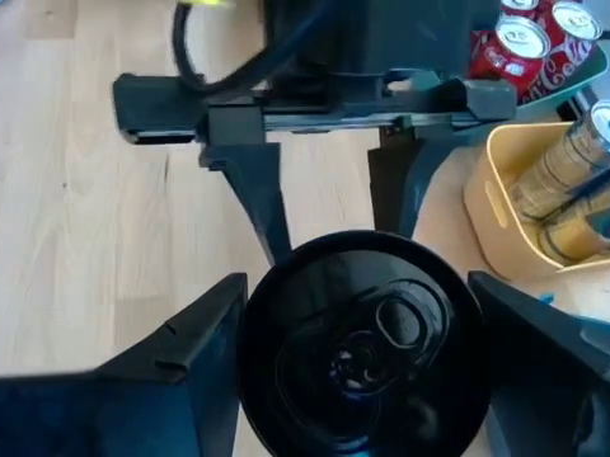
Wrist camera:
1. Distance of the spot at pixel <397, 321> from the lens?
8.7 cm
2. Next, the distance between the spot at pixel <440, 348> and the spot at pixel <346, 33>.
10.0 cm
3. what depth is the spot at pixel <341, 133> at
45.9 cm
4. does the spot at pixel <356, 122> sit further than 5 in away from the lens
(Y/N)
Y
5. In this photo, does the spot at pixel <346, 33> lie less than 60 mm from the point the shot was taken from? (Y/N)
N
